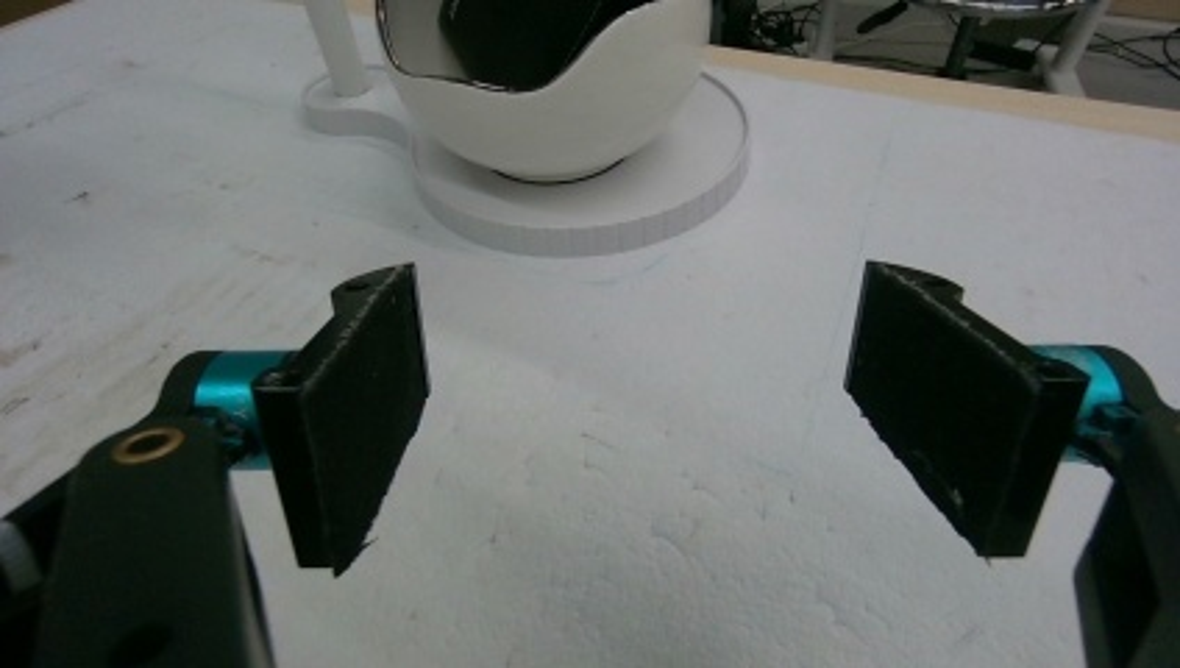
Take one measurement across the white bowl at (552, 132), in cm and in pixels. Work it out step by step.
Actual size ~ 11.1 cm
Edges: (399, 90), (688, 90)
Apparent size = 688 - 399 = 289 px
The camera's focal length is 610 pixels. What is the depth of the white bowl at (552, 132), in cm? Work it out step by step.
Distance from the camera = focal length * actual size / apparent size = 610 * 11.1 / 289 = 23.4 cm
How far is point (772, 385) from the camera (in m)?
0.202
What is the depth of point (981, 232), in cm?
24.8
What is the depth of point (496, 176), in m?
0.272
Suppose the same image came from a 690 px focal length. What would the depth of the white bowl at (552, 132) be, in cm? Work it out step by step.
Distance from the camera = focal length * actual size / apparent size = 690 * 11.1 / 289 = 26.5 cm
